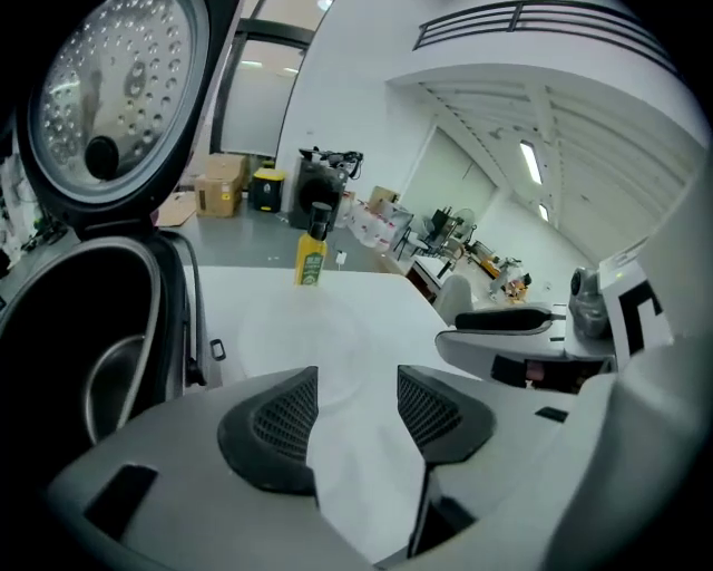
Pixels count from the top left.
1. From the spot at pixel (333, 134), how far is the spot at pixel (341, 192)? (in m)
1.02
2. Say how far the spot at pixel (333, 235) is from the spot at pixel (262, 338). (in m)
2.12
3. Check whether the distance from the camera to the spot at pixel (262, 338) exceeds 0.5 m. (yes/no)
no
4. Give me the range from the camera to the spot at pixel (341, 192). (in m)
1.96
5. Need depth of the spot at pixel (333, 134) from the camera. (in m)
1.95
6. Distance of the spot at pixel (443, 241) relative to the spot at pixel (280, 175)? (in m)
3.43
